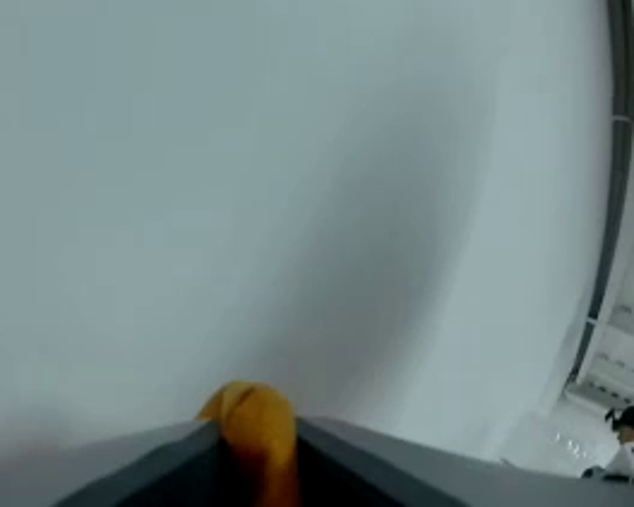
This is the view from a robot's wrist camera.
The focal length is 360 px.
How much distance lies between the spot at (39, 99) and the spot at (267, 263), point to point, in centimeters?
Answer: 18.4 centimeters
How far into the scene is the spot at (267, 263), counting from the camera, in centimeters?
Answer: 26.9 centimeters
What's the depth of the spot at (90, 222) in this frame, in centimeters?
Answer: 17.2 centimeters
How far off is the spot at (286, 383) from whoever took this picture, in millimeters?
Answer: 324 millimeters
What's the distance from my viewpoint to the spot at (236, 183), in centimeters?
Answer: 23.1 centimeters
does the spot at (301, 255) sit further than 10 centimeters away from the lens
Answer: Yes
